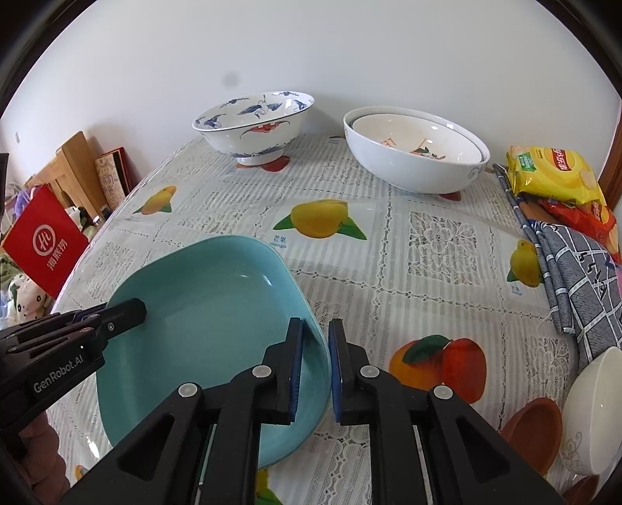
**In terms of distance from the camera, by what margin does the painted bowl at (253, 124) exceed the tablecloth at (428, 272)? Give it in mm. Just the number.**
33

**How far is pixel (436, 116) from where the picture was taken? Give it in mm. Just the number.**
290

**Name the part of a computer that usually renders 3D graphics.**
The graphics card (GPU)

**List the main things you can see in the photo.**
There are patterned white bowls, a teal dish, yellow and red packets, a checked grey cloth, small brown bowls, a red bag and a fruit-print tablecloth.

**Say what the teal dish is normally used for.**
Serving or holding food

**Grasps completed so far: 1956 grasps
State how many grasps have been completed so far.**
So far, 1956 grasps have been completed.

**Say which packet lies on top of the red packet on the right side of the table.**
The yellow packet lies on top of the red one.

